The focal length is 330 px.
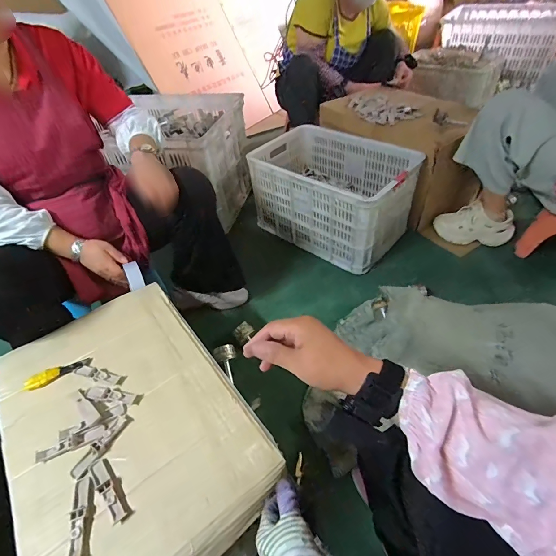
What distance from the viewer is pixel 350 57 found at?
1.439 metres

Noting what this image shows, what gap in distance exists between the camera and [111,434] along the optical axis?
526mm

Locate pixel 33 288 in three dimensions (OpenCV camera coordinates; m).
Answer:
(-0.543, 0.024, 0.731)

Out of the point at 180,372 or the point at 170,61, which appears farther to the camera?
the point at 170,61

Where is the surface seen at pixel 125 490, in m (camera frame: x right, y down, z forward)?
(-0.219, 0.305, 0.472)

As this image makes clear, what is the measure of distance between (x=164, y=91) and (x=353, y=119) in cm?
111.2

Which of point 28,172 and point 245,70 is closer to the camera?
point 28,172

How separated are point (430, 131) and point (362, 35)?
2.315ft

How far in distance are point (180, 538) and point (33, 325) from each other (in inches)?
21.92

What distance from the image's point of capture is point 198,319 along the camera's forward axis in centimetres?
104.6

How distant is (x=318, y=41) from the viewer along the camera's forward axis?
139.6 centimetres

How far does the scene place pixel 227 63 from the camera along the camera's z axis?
79.94 inches

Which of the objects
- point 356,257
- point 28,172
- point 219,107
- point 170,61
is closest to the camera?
point 28,172

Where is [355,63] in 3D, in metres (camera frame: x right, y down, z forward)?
(0.346, -0.954, 1.460)

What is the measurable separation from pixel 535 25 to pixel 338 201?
2044mm

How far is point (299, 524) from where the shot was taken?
15.70 inches

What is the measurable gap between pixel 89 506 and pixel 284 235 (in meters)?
1.023

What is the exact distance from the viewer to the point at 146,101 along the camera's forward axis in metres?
1.437

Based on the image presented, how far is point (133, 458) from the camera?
506 millimetres

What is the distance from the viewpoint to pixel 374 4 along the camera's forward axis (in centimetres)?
144.4

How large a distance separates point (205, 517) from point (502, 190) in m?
1.158

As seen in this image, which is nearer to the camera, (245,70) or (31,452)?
(31,452)

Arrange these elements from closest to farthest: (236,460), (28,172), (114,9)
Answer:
(236,460)
(28,172)
(114,9)
